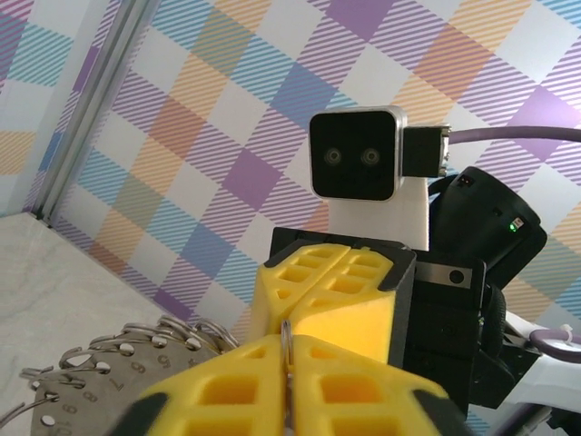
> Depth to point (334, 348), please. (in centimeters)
8.0
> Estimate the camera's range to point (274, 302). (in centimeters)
10.4
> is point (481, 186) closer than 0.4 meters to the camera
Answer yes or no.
yes
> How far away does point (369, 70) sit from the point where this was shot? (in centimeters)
60.1
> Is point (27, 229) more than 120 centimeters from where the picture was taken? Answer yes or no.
no
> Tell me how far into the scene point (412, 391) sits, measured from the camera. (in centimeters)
6.3
